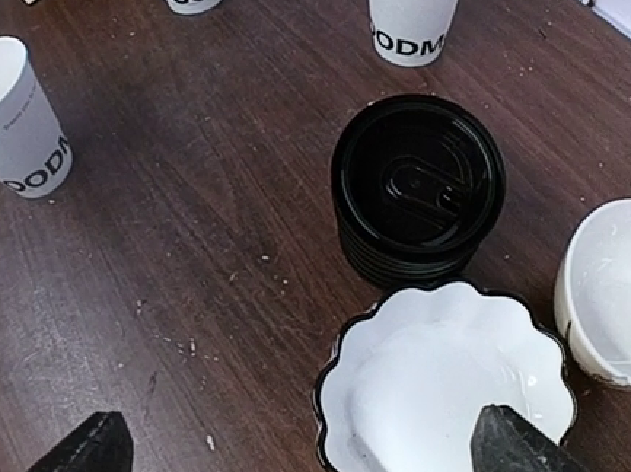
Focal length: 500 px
Would the test x < width / 2 evaluate to true for the lid?
No.
Turning the camera which way, right or left, would succeed in moving the scalloped white dish @ (418,364) toward the centre of the frame?
Right.
Gripper's leading side when heading for the lid, camera view: left or right?
Right.
